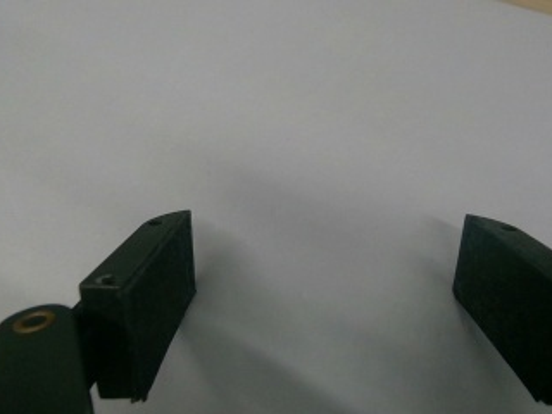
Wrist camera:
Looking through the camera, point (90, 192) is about 12.0 cm away.
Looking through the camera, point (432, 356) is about 9.3 cm away.
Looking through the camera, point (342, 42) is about 15.7 cm away.
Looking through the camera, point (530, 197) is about 11.7 cm away.
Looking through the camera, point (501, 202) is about 11.6 cm away.
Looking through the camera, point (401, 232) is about 11.1 cm away.
